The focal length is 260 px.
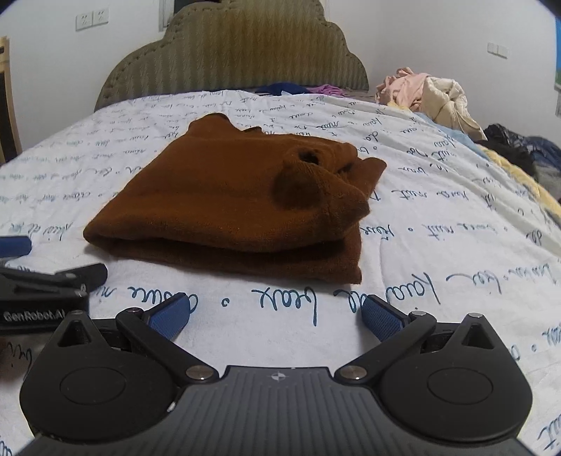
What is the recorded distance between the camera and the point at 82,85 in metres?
0.82

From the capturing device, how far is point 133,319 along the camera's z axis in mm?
77

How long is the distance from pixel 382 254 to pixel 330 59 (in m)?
1.97

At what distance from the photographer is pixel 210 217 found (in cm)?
15.9

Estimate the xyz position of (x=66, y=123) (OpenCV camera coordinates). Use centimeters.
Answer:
(-101.4, -53.7, 85.8)

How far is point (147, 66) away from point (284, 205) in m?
1.29

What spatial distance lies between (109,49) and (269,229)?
1.36 m

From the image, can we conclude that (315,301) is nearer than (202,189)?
Yes

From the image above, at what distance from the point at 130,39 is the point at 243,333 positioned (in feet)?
4.65

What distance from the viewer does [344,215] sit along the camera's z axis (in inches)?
5.06

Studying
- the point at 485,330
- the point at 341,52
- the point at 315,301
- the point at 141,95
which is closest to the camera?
the point at 485,330

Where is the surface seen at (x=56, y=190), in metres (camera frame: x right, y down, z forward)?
(-0.286, -0.057, 0.244)

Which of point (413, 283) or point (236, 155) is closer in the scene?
point (413, 283)

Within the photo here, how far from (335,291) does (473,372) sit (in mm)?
108

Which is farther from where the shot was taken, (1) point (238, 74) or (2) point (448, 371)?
(1) point (238, 74)

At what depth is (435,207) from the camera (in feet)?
0.75

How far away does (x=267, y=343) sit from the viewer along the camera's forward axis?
12.5 centimetres

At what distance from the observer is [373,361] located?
6.0 cm

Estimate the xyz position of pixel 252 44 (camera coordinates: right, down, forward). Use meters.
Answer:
(-0.143, -1.102, 1.214)

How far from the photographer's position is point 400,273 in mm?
163

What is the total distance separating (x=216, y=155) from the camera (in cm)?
22.5

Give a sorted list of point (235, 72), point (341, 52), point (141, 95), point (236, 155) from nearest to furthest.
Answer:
point (236, 155) < point (141, 95) < point (235, 72) < point (341, 52)

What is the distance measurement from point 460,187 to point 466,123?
604 millimetres
